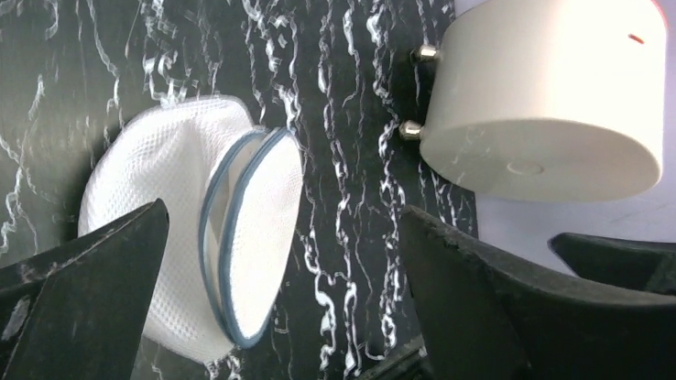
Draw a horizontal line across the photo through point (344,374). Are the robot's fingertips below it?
No.

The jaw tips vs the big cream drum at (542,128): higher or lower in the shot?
Lower.

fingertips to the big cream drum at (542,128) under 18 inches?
Yes.

